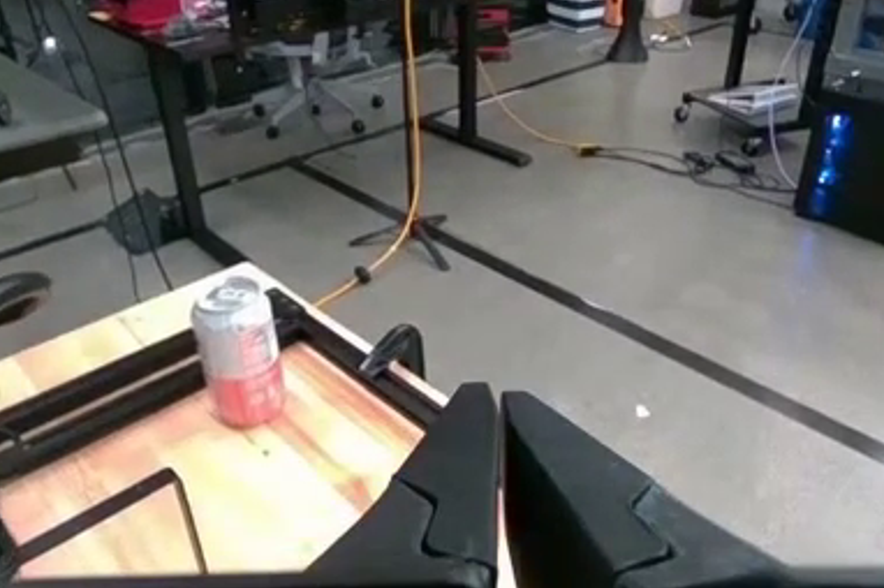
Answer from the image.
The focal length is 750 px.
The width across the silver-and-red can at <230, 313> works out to 6.3 centimeters.
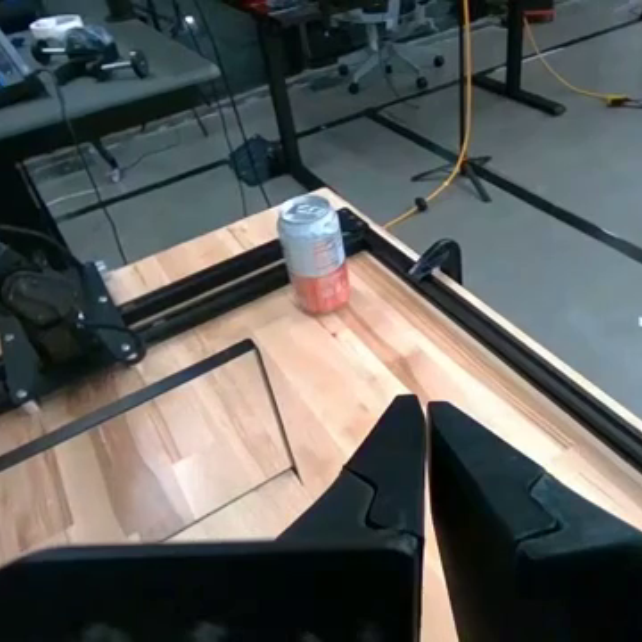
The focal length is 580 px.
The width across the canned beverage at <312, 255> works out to 6.4 centimeters.
